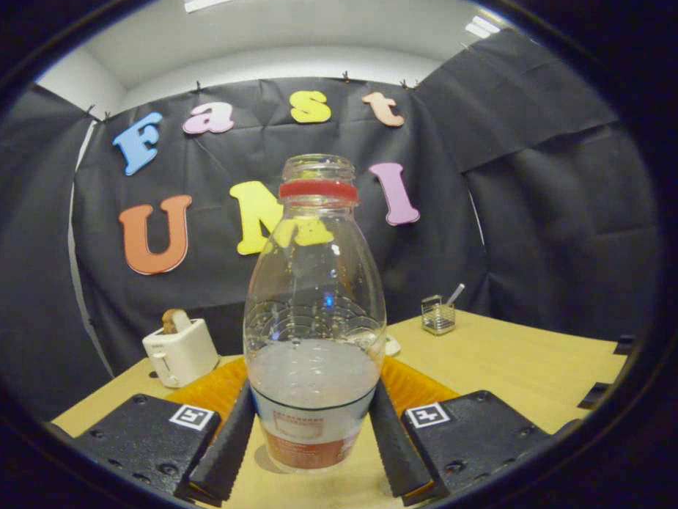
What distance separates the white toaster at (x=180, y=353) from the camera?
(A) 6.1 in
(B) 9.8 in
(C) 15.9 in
C
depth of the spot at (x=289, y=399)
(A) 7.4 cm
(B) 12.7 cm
A
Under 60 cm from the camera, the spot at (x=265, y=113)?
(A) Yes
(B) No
B
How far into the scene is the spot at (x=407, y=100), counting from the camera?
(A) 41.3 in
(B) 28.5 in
A
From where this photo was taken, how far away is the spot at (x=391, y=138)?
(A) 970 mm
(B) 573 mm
A
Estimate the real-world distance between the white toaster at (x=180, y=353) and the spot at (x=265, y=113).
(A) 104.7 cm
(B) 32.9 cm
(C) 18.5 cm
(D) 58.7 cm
A
